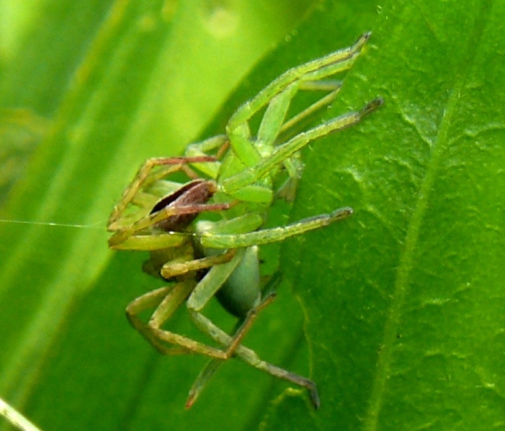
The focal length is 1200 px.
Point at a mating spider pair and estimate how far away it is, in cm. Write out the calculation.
Position in the image: (241, 206)
Endpoints: (157, 349), (366, 33)
Size in the image = sqrt((366 - 157)^2 + (349 - 33)^2) = 379 px
True size ≈ 2.9 cm
Depth = focal length * true size / size in the image = 1200 * 2.9 / 379 = 9.2 cm
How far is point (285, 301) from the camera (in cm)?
9.8
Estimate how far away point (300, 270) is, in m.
0.079
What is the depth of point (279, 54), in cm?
9.4
